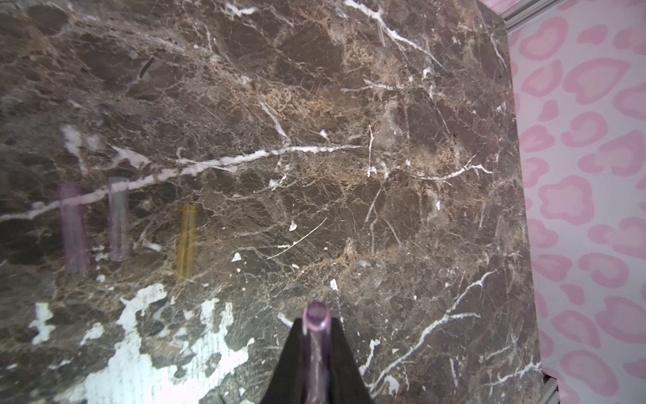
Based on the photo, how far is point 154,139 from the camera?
15.5 cm

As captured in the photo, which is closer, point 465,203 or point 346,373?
point 346,373

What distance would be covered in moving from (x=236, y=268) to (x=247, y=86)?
140 millimetres

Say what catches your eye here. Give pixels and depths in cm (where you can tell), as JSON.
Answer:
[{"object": "clear purple cap", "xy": [317, 312]}, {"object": "loose caps", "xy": [117, 218], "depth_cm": 13.8}, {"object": "bare table", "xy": [350, 175], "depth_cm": 23.6}]

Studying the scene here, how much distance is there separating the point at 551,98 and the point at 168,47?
26.20 inches

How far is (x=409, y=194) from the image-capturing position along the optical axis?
0.282 meters

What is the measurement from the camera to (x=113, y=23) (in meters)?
0.148

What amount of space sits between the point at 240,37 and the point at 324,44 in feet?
0.283

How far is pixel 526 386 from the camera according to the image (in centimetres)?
40.5

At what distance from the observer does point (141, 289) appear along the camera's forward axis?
0.145 metres

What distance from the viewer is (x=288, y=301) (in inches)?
7.61

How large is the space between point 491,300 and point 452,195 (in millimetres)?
181

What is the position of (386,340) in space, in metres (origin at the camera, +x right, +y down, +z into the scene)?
(0.078, 0.142, 0.246)

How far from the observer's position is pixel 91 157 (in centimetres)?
13.8

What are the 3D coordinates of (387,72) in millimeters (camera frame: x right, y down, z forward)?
(88, -147, 276)

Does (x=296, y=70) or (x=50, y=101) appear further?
(x=296, y=70)

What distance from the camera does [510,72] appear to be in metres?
0.463

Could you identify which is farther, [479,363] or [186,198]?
[479,363]
